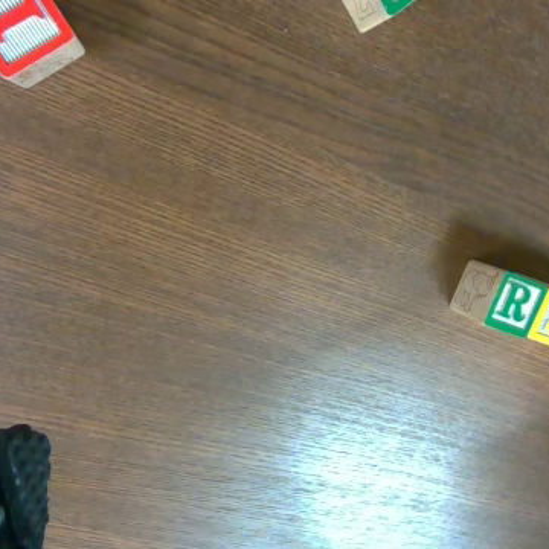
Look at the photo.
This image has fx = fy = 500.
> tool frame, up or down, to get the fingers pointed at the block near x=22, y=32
up
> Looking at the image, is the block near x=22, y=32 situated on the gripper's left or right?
left
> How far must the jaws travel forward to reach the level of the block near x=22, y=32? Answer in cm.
12.0
